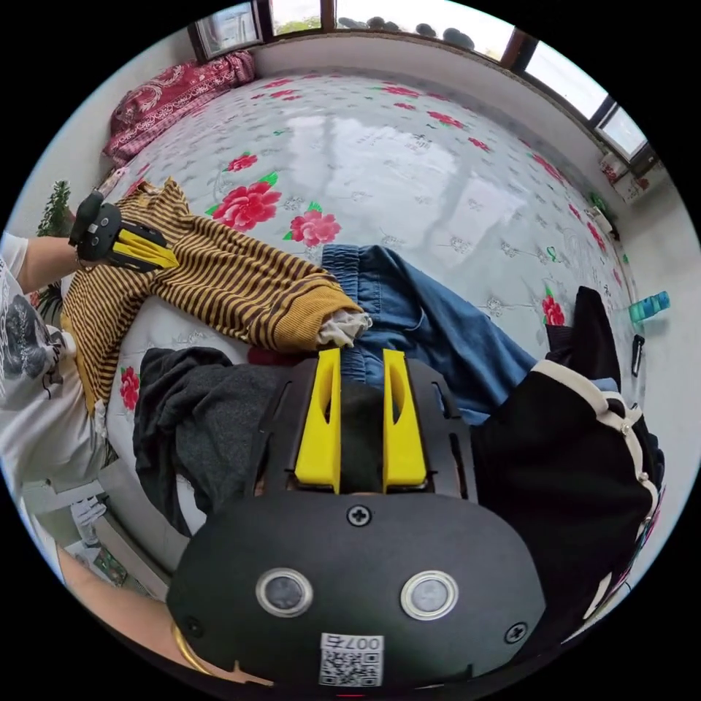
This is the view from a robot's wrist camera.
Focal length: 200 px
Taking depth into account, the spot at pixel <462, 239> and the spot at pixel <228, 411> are 37 cm apart.
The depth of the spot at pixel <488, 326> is 20 cm.
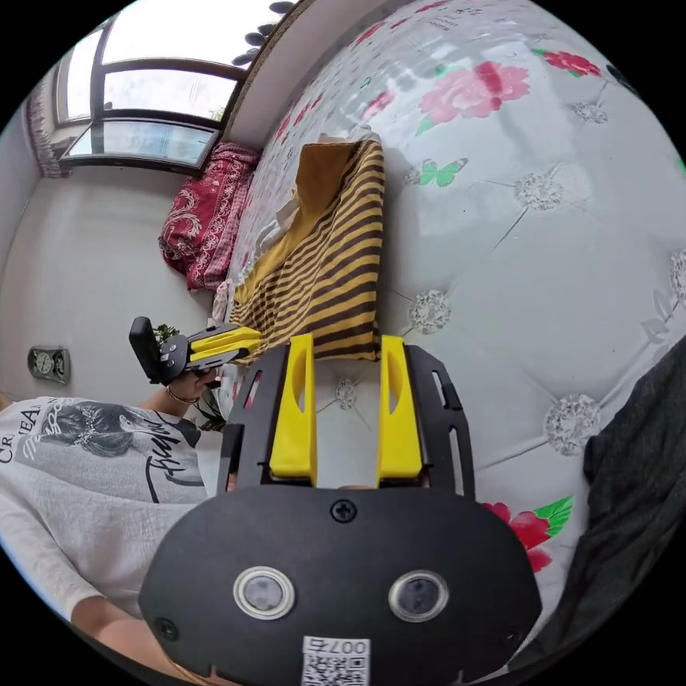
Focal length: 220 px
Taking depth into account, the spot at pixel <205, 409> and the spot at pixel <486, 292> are 169 cm apart.
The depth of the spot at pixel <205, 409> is 133 cm.
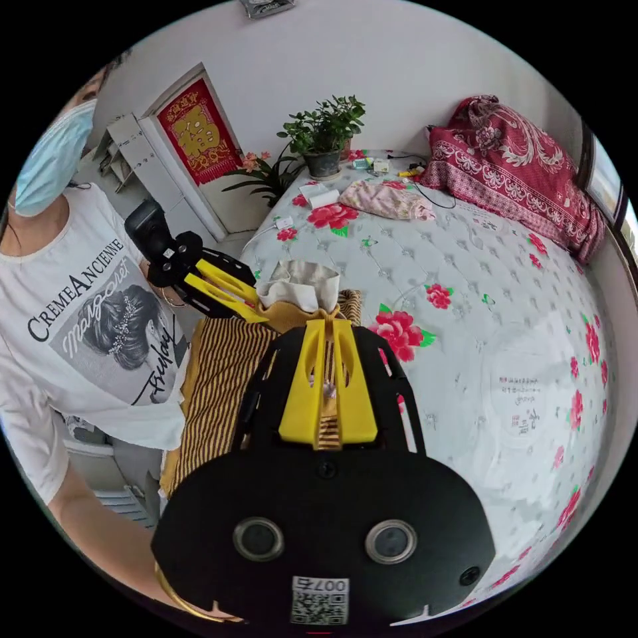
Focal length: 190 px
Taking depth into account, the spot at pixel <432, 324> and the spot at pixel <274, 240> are 52 cm apart.
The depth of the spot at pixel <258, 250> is 55 cm.
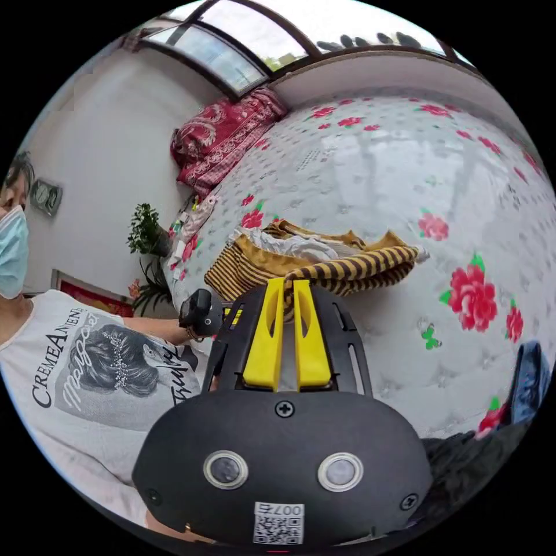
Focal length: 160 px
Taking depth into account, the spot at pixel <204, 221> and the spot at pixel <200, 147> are 63 cm apart.
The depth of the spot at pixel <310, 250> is 33 cm.
